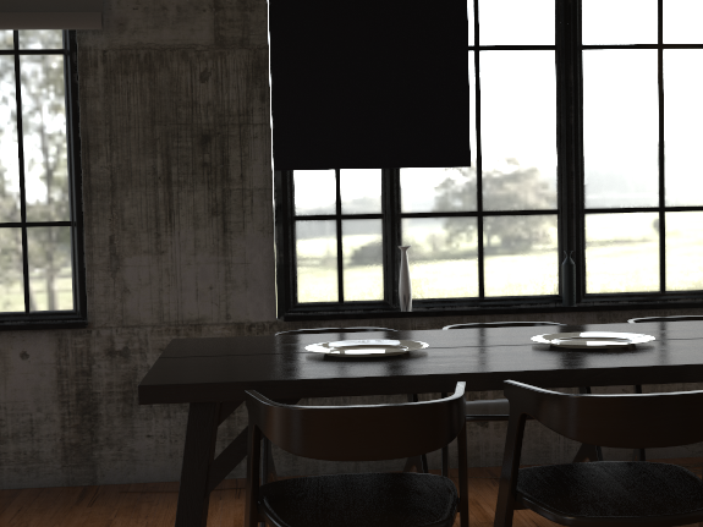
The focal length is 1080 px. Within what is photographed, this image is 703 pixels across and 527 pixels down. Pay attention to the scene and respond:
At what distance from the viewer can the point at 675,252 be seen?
6978 millimetres

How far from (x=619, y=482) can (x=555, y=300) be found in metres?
3.08

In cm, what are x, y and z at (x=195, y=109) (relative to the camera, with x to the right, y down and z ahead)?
(-94, -93, 657)

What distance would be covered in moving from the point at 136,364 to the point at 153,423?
375 millimetres

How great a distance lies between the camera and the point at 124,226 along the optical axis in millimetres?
6561

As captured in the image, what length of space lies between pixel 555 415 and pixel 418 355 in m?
1.06

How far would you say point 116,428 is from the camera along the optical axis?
21.6 ft

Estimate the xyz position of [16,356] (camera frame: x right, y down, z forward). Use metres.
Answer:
(-2.01, 0.56, 6.53)

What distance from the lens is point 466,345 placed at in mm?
4775

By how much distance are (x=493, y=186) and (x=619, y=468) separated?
121 inches

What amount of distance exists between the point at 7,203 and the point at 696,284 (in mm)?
4361

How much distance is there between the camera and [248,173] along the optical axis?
21.7ft

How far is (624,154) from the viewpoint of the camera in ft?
22.7

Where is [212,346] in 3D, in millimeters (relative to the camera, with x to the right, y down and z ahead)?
(-642, 384, 4991)

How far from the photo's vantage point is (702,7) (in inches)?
273

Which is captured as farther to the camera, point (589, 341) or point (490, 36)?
point (490, 36)

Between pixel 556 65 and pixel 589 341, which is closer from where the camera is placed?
pixel 589 341

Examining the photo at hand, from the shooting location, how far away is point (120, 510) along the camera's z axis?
598 cm

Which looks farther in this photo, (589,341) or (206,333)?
(206,333)

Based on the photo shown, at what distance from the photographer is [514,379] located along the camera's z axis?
3917 millimetres

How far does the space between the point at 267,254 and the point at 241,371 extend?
2.57 metres
